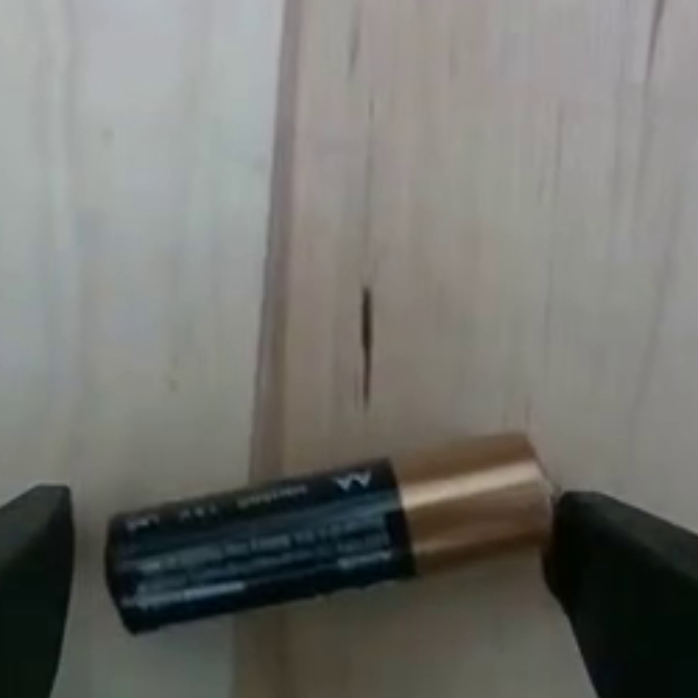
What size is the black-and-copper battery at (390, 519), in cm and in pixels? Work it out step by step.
True span ≈ 4.9 cm
Edges: (107, 580), (549, 485)
Apparent span = √((549 − 107)² + (580 − 485)²) = 452 px
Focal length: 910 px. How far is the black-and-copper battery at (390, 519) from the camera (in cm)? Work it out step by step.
Depth = focal length × true span / apparent span = 910 × 4.9 / 452 = 9.9 cm
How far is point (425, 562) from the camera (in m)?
0.097
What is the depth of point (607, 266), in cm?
10.3
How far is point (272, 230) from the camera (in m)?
0.105
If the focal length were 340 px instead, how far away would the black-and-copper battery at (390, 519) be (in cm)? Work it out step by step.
Depth = focal length × true span / apparent span = 340 × 4.9 / 452 = 3.7 cm
